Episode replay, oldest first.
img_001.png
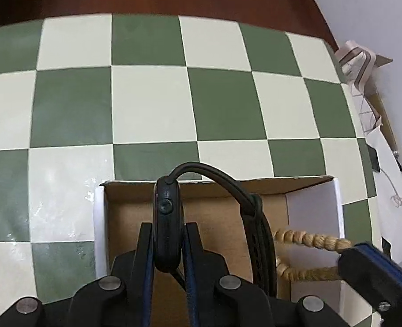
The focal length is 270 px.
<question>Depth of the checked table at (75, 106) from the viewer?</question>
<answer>0.221 m</answer>
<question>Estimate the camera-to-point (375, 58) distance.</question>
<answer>0.629 m</answer>
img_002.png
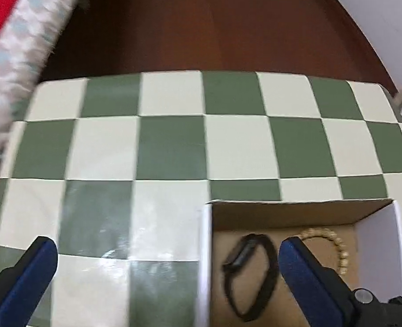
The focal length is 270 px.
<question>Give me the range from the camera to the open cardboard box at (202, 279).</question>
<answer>0.167 m</answer>
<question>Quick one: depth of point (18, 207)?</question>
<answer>0.244 m</answer>
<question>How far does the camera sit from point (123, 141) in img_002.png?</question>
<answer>0.290 m</answer>
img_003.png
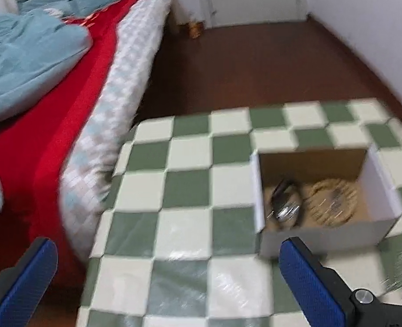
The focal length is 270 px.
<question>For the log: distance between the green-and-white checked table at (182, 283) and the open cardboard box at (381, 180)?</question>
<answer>0.292 m</answer>
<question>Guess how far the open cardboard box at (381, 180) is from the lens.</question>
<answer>0.302 m</answer>
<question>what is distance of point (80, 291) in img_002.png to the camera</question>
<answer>0.216 m</answer>
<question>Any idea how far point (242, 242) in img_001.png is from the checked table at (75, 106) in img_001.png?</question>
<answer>0.195 m</answer>
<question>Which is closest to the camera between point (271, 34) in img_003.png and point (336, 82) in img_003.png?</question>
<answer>point (336, 82) in img_003.png</answer>
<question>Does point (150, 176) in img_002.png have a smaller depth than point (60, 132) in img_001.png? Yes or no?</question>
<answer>no</answer>
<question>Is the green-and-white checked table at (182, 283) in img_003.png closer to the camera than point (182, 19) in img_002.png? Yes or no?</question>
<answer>yes</answer>
